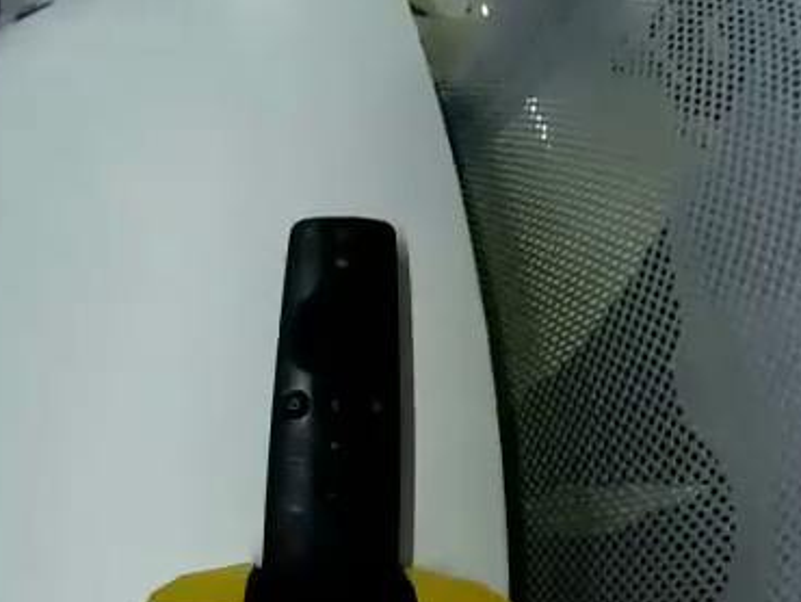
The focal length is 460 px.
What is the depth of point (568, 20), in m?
0.146
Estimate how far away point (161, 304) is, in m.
0.162
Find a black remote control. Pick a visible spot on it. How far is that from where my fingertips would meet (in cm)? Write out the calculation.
Where the fingertips would meet: pixel (329, 520), depth ≈ 12.4 cm
Black remote control: pixel (325, 585), depth ≈ 10.2 cm
Ahead = object depth − fingertip depth = 10.2 − 12.4 = -2.2 cm
Right of the fingertips ≈ -0.1 cm
Down from the fingertips ≈ 0.9 cm
Straight-line distance = √(ahead² + right² + down²) = √((-2.2)² + (-0.1)² + 0.9²) = 2.4 cm
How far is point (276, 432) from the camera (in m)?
0.123
